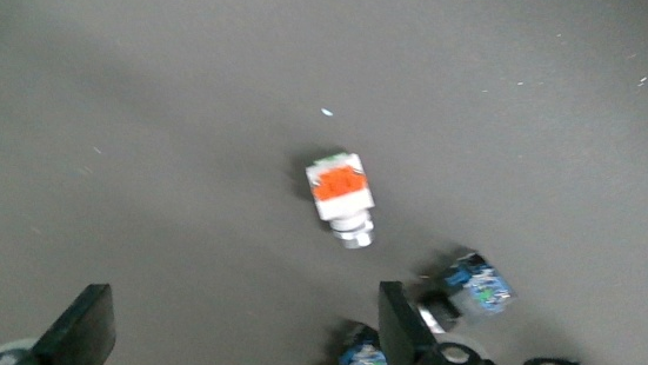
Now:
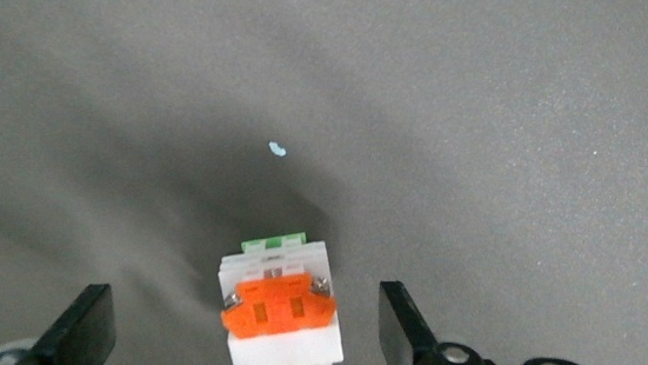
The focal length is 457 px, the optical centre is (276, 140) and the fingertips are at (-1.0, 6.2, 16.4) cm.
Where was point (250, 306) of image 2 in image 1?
[325, 184]
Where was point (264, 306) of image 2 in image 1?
[331, 184]
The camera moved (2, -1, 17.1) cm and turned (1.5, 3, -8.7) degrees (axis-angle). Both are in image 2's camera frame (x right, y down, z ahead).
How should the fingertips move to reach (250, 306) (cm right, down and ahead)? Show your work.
Same point in image 1: (325, 184)
Lens distortion: small
With the camera's turn undone = (325, 184) rotated by (-1.5, -3, 8.7) degrees = (293, 201)
Shift in y = 201 - 306 = -105 px
Pixels from centre = 201 - 140 = 61 px
Depth = (focal length * move down - pixels from centre * move ahead) / shift = (457 * (-1) - 61 * 17.1) / (-105) = (-457 - 1043.1) / (-105) = -1500.1 / (-105) = 14.3 cm
Right of the camera = (x - centre x) * depth / focal length = (250 - 276) * 14.3 / 457 = -0.8 cm
Down from the camera = (y - centre y) * depth / focal length = (306 - 140) * 14.3 / 457 = 5.2 cm
From the fingertips = (right, down, depth) - fingertips = (-0.8, 5.2, 14.3) - (-1.0, 6.2, 16.4) = (0.2, -1.0, -2.1) cm
Would the fingertips close on that exact spot? maybe
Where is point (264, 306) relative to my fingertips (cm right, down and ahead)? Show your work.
Same point in image 1: (331, 184)
Lens distortion: small
With the camera's turn undone = (331, 184) rotated by (-1.5, -3, 8.7) degrees = (299, 202)
Shift in y = 202 - 306 = -104 px
Pixels from centre = 202 - 140 = 62 px
Depth = (focal length * move down - pixels from centre * move ahead) / shift = (457 * (-1) - 62 * 17.1) / (-104) = (-457 - 1060.2) / (-104) = -1517.2 / (-104) = 14.6 cm
Right of the camera = (x - centre x) * depth / focal length = (264 - 276) * 14.6 / 457 = -0.4 cm
Down from the camera = (y - centre y) * depth / focal length = (306 - 140) * 14.6 / 457 = 5.3 cm
From the fingertips = (right, down, depth) - fingertips = (-0.4, 5.3, 14.6) - (-1.0, 6.2, 16.4) = (0.6, -0.9, -1.8) cm
Would the fingertips close on that exact spot? maybe
